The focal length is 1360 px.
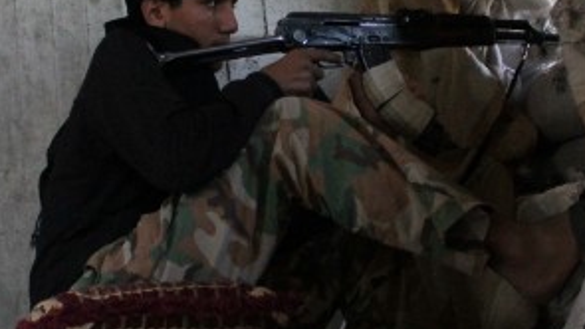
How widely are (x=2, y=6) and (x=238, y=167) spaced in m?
1.17

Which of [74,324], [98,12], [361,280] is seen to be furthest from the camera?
[98,12]

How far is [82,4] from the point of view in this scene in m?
3.04

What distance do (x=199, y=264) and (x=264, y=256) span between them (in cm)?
11

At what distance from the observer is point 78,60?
2998 mm

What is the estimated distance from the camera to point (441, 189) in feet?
6.48

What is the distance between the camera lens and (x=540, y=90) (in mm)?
2324

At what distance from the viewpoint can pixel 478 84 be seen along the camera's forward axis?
7.83 feet

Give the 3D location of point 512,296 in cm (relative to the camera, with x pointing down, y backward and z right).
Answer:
(20, -208, 34)

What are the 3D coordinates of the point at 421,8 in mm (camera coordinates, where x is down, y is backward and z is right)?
(-270, -2367, 223)

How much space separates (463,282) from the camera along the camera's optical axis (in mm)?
2193

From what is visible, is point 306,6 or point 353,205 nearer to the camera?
point 353,205

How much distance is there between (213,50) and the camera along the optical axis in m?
2.25

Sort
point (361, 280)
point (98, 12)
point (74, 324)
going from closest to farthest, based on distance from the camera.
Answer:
point (74, 324), point (361, 280), point (98, 12)

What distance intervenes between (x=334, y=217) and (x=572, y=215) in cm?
35

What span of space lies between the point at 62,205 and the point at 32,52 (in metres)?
0.86

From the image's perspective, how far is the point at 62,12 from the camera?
119 inches

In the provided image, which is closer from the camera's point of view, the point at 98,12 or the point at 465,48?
the point at 465,48

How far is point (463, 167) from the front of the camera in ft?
7.67

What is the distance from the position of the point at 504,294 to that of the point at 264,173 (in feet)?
1.36

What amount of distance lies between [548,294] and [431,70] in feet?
1.74

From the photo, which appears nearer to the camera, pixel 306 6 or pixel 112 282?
pixel 112 282

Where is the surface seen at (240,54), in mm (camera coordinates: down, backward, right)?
(-184, -2276, -86)
